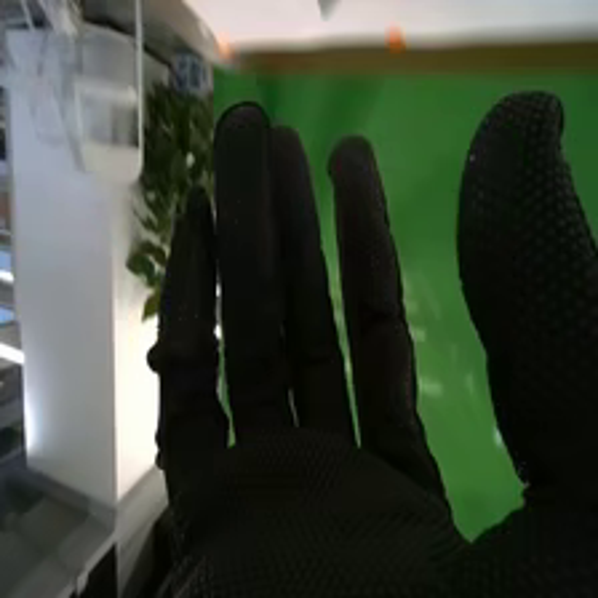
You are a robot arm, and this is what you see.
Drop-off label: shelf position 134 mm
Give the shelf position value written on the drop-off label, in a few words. 134 mm
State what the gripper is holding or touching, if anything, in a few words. Nothing; the hand is open and empty.
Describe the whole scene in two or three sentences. A black, textured hand with its fingers spread fills much of the view in front of a bright green surface. To the left are a leafy plant and a white column-like structure, with a blurry indoor area beyond. The view appears to be turned on its side.
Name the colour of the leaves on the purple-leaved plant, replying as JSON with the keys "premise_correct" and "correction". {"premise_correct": false, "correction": "The plant's leaves are green, not purple."}
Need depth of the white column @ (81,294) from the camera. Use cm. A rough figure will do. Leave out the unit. 262
